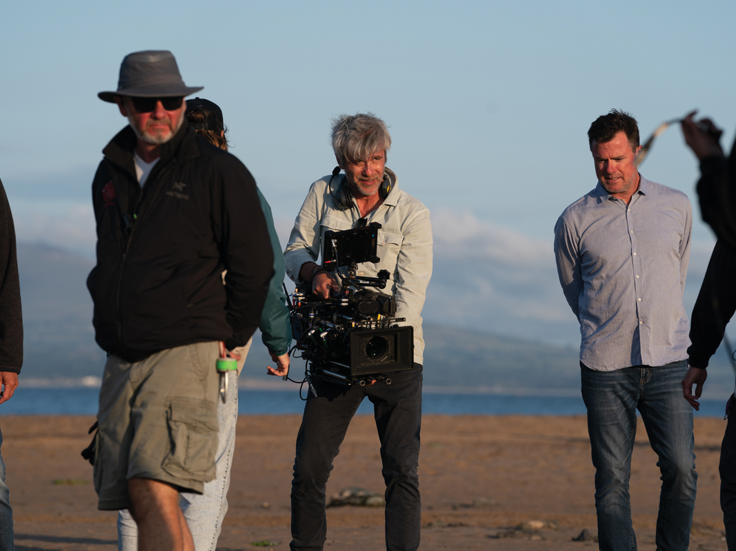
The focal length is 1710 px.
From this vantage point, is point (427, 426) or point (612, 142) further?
point (427, 426)

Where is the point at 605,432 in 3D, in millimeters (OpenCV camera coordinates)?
(1267, 836, 9114)

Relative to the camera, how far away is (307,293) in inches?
376

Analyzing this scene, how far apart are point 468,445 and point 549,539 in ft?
62.9

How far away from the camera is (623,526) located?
8.83 metres

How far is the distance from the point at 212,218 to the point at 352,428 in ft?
112

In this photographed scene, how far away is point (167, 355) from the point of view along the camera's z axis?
6.27m

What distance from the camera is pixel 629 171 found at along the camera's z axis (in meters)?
9.53

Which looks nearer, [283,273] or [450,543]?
[283,273]

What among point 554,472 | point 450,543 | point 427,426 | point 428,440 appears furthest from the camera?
point 427,426

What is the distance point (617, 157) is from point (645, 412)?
1420mm

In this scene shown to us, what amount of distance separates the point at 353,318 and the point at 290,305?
0.59 meters

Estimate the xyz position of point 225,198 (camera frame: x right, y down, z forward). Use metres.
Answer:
(-0.54, -0.29, 6.44)

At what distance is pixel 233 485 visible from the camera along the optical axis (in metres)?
23.3

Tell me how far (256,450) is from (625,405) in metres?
21.9

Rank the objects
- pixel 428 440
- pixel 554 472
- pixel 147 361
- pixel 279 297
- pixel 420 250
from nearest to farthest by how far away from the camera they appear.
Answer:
pixel 147 361 → pixel 279 297 → pixel 420 250 → pixel 554 472 → pixel 428 440

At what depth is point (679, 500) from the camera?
892 centimetres

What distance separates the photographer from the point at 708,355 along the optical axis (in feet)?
29.2

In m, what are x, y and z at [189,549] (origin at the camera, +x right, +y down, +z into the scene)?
(-0.64, 0.99, 6.15)

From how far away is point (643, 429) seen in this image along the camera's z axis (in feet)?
139

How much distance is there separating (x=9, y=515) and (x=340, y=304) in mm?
2095

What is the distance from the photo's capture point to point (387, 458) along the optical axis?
9.29 meters

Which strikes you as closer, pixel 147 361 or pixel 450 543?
pixel 147 361
